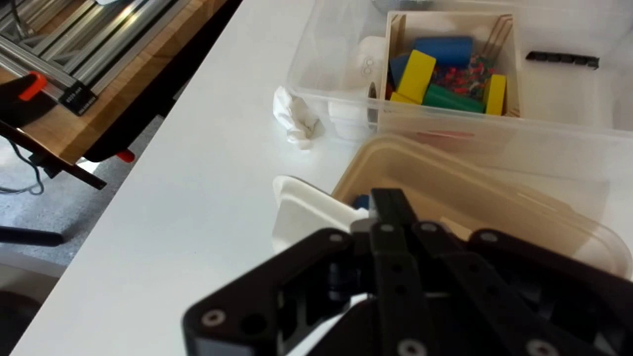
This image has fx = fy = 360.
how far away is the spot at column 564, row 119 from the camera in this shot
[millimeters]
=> 390
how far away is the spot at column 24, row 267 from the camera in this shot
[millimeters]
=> 840
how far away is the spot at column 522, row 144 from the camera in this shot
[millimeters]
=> 313
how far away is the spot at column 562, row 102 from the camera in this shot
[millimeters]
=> 398
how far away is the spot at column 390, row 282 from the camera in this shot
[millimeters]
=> 92
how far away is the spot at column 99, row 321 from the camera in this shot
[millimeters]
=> 376
